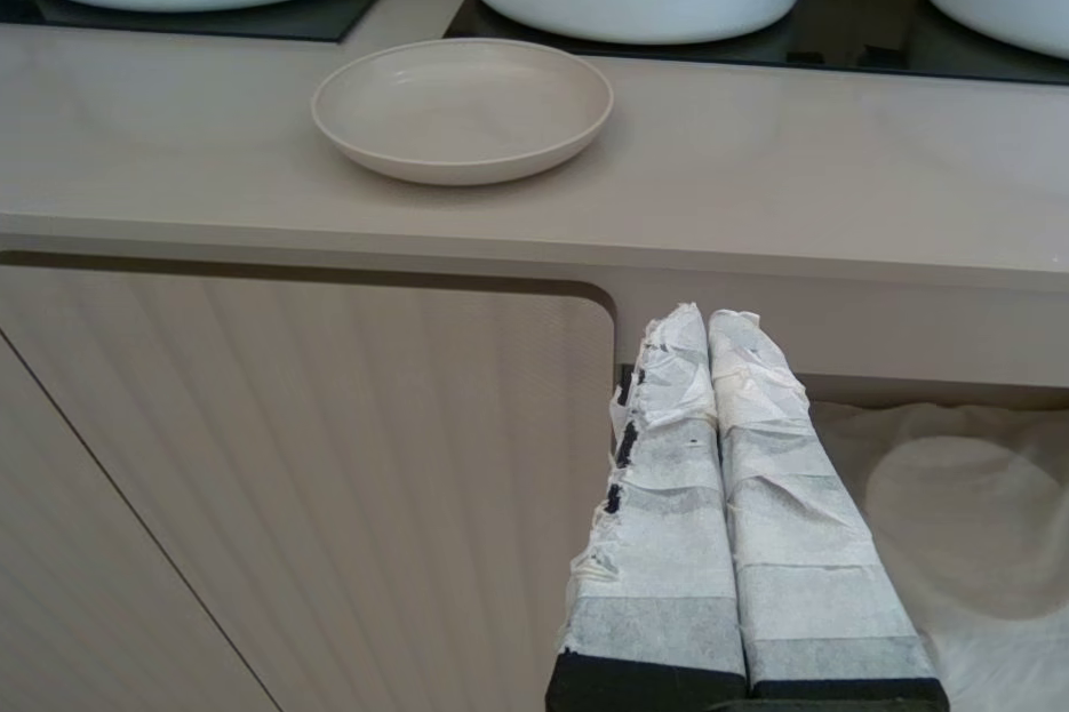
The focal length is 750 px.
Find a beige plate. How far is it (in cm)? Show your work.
Position in the image: (452, 112)
Edge pixels: (312, 112), (609, 112)
Apparent size = 609 - 312 = 297 px
Actual size: about 19.3 cm
Depth = focal length * actual size / apparent size = 750 * 19.3 / 297 = 48.7 cm
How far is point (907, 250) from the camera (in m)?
0.443
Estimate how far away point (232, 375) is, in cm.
50.3
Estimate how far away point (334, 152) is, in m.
0.485
